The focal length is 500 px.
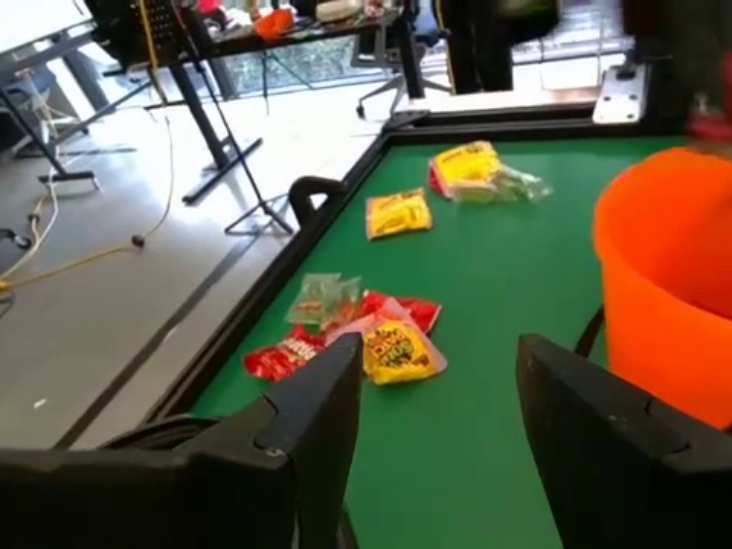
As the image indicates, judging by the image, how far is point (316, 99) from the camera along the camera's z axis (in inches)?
145.22

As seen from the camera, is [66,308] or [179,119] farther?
[179,119]

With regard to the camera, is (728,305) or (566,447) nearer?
(566,447)

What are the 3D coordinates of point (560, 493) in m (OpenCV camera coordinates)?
(0.035, 0.040, 0.088)

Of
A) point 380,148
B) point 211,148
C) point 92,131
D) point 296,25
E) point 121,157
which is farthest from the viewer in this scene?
point 92,131

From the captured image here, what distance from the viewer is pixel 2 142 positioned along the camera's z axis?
4.01m

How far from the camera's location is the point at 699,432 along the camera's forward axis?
0.06m

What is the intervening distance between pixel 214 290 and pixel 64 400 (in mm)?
670

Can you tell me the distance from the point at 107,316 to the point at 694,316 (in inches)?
92.90

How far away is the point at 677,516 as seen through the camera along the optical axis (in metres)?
0.06

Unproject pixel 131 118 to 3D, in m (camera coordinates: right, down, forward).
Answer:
(-2.059, -1.375, 4.406)

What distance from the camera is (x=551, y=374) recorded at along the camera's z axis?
88mm

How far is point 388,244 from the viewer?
21.18 inches

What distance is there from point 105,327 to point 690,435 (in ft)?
7.76

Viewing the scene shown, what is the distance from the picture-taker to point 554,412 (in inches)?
3.46

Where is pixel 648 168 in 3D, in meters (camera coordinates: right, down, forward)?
(0.174, -0.065, 0.296)

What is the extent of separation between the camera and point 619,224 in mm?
289

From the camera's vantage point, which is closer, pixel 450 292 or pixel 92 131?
pixel 450 292

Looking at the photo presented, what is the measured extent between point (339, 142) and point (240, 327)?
104.49 inches

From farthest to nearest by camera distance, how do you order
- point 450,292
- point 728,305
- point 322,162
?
point 322,162 > point 450,292 > point 728,305

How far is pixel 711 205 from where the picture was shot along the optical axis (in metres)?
0.31

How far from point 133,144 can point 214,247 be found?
2.10 m

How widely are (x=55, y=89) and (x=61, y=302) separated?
2.49 m
